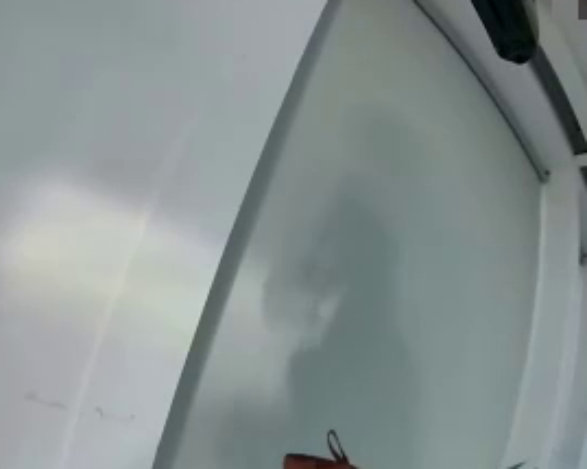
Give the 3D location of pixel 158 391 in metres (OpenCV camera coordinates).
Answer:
(-0.148, 0.165, 0.308)

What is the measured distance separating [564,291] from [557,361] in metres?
0.35

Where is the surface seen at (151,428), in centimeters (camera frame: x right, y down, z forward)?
(-15.5, 20.4, 29.2)

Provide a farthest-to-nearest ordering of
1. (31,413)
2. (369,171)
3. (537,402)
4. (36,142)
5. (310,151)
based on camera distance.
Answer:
(537,402)
(369,171)
(310,151)
(36,142)
(31,413)

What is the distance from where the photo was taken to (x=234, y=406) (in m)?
0.50

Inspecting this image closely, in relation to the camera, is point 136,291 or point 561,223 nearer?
point 136,291

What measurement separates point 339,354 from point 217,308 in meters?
0.28

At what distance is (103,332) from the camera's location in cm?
29.5

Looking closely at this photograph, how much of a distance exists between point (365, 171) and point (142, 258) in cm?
59.7

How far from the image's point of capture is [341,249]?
2.319ft

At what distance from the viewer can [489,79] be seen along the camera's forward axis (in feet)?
4.66

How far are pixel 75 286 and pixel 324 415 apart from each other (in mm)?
525

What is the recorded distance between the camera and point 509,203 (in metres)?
1.34

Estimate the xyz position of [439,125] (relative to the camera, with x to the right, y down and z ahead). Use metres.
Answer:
(0.474, -0.372, 1.074)

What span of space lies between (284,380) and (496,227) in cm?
107.6

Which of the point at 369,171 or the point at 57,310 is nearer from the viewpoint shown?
the point at 57,310

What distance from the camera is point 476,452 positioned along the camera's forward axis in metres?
0.94

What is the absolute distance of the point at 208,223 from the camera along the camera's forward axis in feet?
1.28

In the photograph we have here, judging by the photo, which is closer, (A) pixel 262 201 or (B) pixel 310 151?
(A) pixel 262 201

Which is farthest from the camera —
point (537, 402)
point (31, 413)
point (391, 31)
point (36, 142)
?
point (537, 402)

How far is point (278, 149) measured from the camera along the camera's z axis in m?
0.67

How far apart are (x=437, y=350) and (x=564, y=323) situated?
983 mm

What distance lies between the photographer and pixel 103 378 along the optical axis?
11.07 inches
